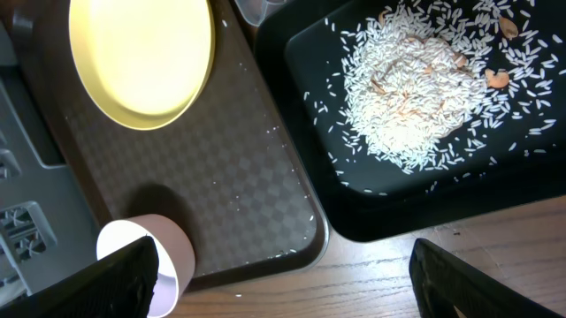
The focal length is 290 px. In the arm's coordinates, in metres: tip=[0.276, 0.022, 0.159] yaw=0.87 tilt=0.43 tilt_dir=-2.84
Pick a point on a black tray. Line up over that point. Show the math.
Black tray: pixel (297, 43)
Where the gripper would land: (351, 161)
Gap right in the image ≈ -0.050 m
Gap up in the image ≈ 0.100 m
Image right, in the arm's axes = (cos(yaw), sin(yaw)) = (cos(0.87), sin(0.87)) = (0.645, 0.764)
Image up, in the arm's axes = (-sin(yaw), cos(yaw)) = (-0.764, 0.645)
Move = gap right × image right + gap up × image up = -0.050 × (0.645, 0.764) + 0.100 × (-0.764, 0.645) = (-0.109, 0.026) m
Goal = tip + move = (0.276, 0.022) + (-0.109, 0.026) = (0.167, 0.048) m
Distance to move = √((-0.109)² + 0.026²) = 0.112 m
Lined up already (within 0.02 m)? 0.112 ≥ 0.02, so no
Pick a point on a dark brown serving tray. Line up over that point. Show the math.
Dark brown serving tray: pixel (207, 171)
Where the gripper would land: (351, 161)
Gap right in the image ≈ -0.151 m
Gap up in the image ≈ -0.024 m
Image right, in the arm's axes = (cos(yaw), sin(yaw)) = (cos(0.87), sin(0.87)) = (0.645, 0.764)
Image up, in the arm's axes = (-sin(yaw), cos(yaw)) = (-0.764, 0.645)
Move = gap right × image right + gap up × image up = -0.151 × (0.645, 0.764) + (-0.024) × (-0.764, 0.645) = (-0.079, -0.131) m
Goal = tip + move = (0.276, 0.022) + (-0.079, -0.131) = (0.197, -0.109) m
Distance to move = √((-0.079)² + (-0.131)²) = 0.153 m
Lined up already (within 0.02 m)? 0.153 ≥ 0.02, so no
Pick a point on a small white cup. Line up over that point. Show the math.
Small white cup: pixel (122, 230)
Where the gripper would land: (351, 161)
Gap right in the image ≈ -0.238 m
Gap up in the image ≈ -0.091 m
Image right, in the arm's axes = (cos(yaw), sin(yaw)) = (cos(0.87), sin(0.87)) = (0.645, 0.764)
Image up, in the arm's axes = (-sin(yaw), cos(yaw)) = (-0.764, 0.645)
Move = gap right × image right + gap up × image up = -0.238 × (0.645, 0.764) + (-0.091) × (-0.764, 0.645) = (-0.084, -0.241) m
Goal = tip + move = (0.276, 0.022) + (-0.084, -0.241) = (0.192, -0.219) m
Distance to move = √((-0.084)² + (-0.241)²) = 0.255 m
Lined up already (within 0.02 m)? 0.255 ≥ 0.02, so no
